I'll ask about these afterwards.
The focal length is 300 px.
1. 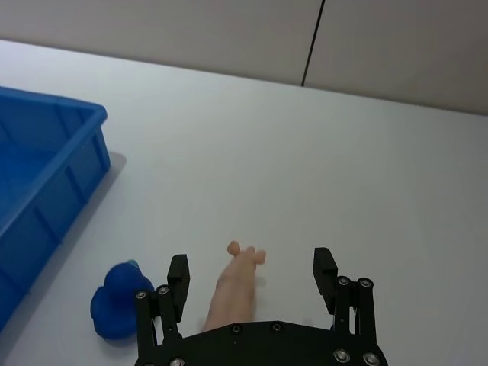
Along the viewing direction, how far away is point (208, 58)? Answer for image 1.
Roughly 49.4 centimeters.
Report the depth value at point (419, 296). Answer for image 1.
26.7 centimeters, roughly.
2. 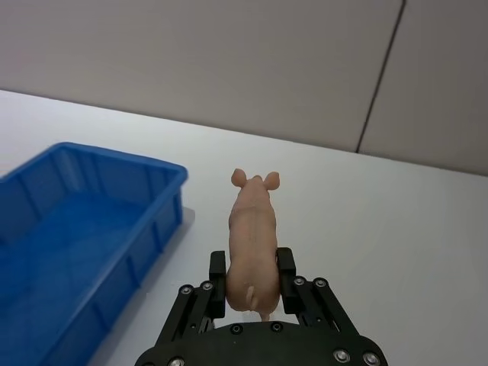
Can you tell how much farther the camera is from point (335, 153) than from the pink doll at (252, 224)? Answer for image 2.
It's 33.5 centimeters deeper.
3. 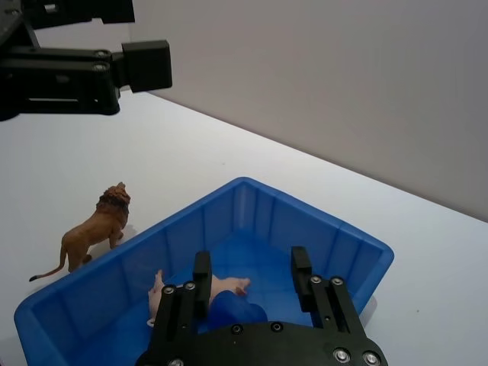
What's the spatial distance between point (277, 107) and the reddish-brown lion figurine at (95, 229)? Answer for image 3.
roughly 38.4 centimeters
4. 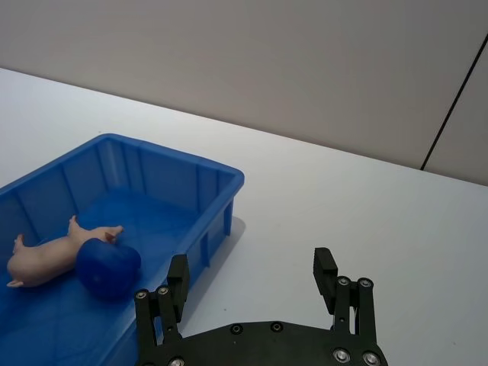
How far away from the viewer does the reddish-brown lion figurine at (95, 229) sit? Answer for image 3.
Somewhere near 30.2 centimeters.
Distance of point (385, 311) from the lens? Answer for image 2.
Its depth is about 29.2 centimeters.
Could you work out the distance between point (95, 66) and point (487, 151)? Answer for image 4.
They're about 68.9 centimeters apart.
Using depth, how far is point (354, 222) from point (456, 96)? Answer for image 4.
roughly 23.3 centimeters
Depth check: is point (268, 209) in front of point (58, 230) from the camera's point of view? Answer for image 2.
Yes
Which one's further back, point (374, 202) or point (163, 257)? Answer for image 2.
point (374, 202)
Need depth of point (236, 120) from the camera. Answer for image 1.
Depth: 41.4 centimeters.
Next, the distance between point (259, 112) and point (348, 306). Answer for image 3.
That's roughly 49.7 centimeters.
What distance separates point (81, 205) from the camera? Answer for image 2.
Looks like 37.9 centimeters.
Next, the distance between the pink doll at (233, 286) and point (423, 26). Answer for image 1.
Close to 44.2 centimeters.
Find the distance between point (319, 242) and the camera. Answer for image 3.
It's roughly 30.3 centimeters from the lens.
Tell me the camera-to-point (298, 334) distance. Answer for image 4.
I'd say 10.8 centimeters.
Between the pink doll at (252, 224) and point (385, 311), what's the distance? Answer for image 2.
Roughly 20.5 centimeters in a straight line.
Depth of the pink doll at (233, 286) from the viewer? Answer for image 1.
Somewhere near 20.9 centimeters.
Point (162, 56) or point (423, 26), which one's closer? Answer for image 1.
That would be point (423, 26).
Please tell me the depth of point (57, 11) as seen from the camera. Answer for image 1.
About 46.6 centimeters.
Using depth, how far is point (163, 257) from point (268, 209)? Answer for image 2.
Straight line: 18.9 centimeters.
